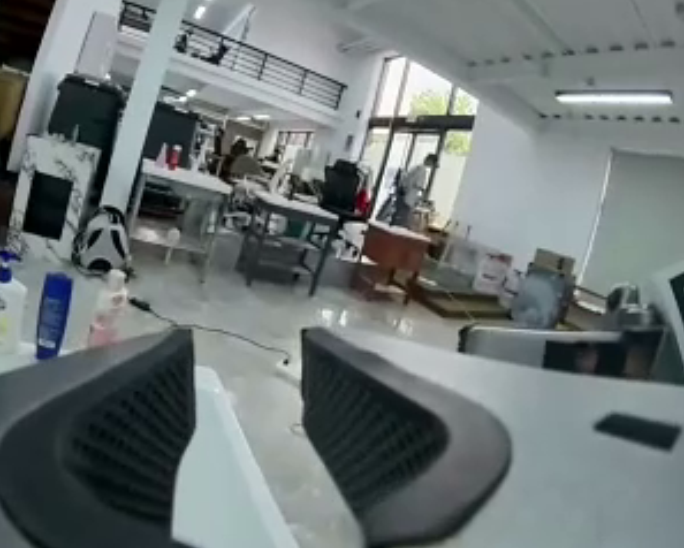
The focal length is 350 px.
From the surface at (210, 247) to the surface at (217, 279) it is 34 cm.
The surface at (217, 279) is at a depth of 285 cm.
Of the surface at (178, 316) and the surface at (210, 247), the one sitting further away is the surface at (210, 247).
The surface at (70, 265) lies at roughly 192 cm from the camera.
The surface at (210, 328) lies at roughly 209 cm from the camera.
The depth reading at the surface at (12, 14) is 200 cm.
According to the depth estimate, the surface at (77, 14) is 187 cm from the camera.
